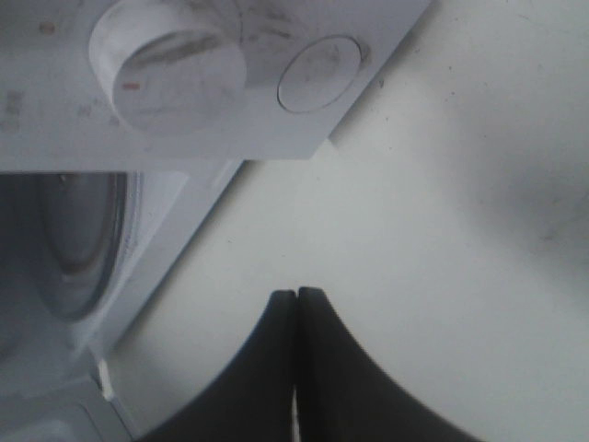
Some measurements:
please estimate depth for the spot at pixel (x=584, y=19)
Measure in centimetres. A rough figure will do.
15
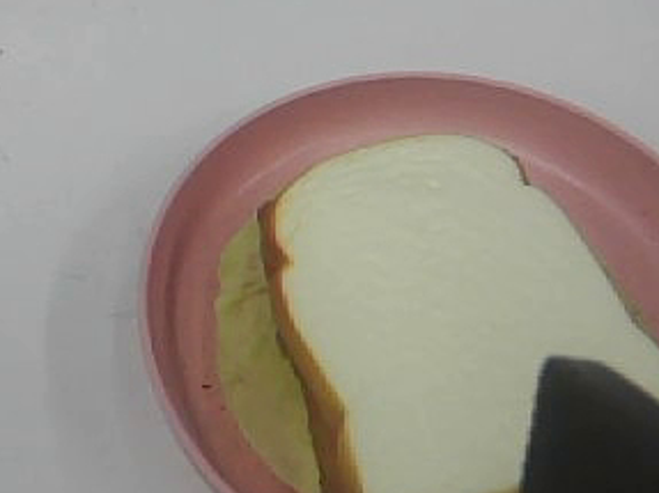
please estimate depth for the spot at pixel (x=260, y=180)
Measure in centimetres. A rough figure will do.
44
